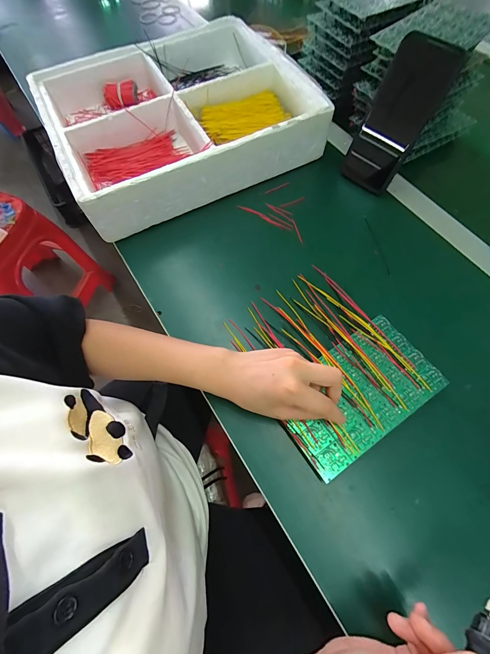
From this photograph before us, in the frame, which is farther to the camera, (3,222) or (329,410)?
(3,222)

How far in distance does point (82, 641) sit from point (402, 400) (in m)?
0.31

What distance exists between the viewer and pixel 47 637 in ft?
0.47

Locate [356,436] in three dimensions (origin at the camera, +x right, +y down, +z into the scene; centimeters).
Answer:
(11.5, 11.3, 30.4)

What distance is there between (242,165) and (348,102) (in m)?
0.23

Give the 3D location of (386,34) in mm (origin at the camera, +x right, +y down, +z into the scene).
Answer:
(187, -388, 389)

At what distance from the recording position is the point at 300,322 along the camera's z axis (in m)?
0.36

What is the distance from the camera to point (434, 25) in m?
0.40

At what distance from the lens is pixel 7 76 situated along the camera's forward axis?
1796mm

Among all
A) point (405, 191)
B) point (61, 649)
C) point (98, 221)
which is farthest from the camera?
point (405, 191)

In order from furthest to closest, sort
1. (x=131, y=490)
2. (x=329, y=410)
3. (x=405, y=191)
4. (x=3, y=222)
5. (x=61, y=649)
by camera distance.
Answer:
1. (x=3, y=222)
2. (x=405, y=191)
3. (x=329, y=410)
4. (x=131, y=490)
5. (x=61, y=649)

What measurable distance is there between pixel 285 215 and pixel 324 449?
322 mm

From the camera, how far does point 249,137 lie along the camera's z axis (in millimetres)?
396

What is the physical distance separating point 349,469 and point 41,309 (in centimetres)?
35.8

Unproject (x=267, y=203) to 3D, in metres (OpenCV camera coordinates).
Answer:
(0.034, -0.193, 0.456)

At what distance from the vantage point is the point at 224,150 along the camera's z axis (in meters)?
0.39

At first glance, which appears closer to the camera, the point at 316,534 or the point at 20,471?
the point at 20,471

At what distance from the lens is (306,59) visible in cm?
51.8

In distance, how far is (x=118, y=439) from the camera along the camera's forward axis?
0.785 ft

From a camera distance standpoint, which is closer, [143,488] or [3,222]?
[143,488]

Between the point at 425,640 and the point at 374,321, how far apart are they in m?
0.27

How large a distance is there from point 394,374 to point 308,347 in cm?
9.8

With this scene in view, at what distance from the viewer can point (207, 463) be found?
1.846 ft
